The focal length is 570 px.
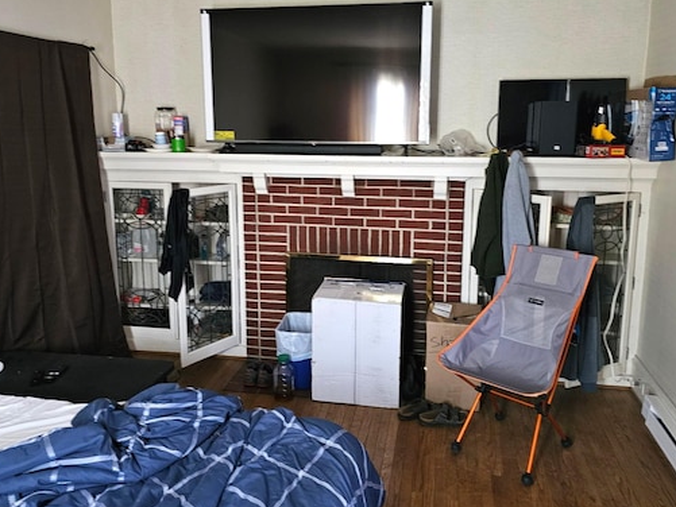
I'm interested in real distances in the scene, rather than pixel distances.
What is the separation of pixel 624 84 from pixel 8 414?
3312 mm

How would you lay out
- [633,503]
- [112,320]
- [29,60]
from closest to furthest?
[633,503], [29,60], [112,320]

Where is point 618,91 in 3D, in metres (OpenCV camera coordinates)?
(1.55, -0.90, 3.12)

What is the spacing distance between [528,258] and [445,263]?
0.66 meters

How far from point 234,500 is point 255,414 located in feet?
1.51

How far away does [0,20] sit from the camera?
280 cm

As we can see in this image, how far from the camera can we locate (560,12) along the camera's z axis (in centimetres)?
313

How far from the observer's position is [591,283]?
3.03 meters

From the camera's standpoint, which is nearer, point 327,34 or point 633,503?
point 633,503

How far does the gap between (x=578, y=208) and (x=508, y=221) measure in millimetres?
377

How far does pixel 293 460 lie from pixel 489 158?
2.00m

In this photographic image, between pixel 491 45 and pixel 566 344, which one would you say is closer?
pixel 566 344

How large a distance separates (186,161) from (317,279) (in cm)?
109

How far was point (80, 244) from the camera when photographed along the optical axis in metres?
3.29

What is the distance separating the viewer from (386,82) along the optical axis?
314 centimetres

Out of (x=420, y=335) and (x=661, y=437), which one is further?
(x=420, y=335)

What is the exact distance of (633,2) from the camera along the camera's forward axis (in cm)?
304

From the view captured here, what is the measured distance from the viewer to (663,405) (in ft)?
9.21

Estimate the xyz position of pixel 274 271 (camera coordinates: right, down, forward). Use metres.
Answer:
(-0.41, 0.12, 3.74)

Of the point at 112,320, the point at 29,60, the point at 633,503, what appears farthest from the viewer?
the point at 112,320

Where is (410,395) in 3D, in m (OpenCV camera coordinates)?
(0.42, 0.81, 3.31)

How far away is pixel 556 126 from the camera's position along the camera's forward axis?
3051 mm

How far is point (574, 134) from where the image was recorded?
3034 mm
